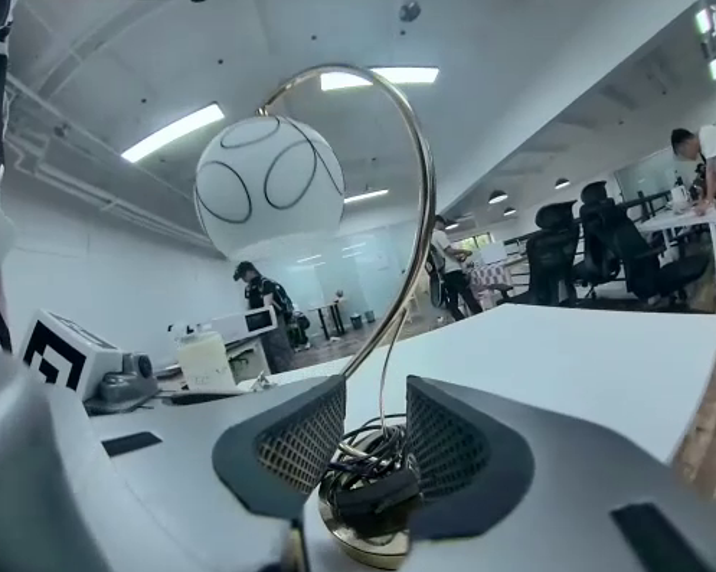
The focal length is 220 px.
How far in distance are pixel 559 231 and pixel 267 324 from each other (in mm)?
2479

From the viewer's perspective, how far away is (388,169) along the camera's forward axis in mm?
4842

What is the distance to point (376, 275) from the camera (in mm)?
5069

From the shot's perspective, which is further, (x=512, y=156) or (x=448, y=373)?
(x=512, y=156)

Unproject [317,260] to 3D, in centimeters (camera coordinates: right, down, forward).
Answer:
(-94.7, -59.8, 504.2)

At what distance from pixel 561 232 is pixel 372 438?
5.104 feet

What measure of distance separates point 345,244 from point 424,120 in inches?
123.70

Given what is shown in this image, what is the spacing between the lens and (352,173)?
4.69 m

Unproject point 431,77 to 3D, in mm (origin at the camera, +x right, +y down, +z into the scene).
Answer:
(688, -2028, 1507)

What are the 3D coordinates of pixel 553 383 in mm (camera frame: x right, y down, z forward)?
(267, 143, 225)

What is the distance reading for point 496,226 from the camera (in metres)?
5.35

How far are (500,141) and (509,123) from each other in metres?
0.30

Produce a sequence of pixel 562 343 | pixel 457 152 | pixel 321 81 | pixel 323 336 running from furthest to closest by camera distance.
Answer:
pixel 323 336 → pixel 457 152 → pixel 321 81 → pixel 562 343

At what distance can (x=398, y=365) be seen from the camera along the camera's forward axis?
50.3 centimetres

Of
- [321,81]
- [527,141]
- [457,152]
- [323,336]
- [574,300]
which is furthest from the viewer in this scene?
[323,336]

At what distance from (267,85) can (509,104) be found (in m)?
3.04

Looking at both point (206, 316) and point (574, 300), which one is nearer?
point (574, 300)

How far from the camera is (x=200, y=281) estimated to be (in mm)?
4012

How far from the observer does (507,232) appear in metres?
5.23

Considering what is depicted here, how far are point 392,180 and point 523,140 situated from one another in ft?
11.96

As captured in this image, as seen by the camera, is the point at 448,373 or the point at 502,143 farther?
the point at 502,143

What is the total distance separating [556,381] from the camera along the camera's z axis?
0.23 metres

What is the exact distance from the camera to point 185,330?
2853mm
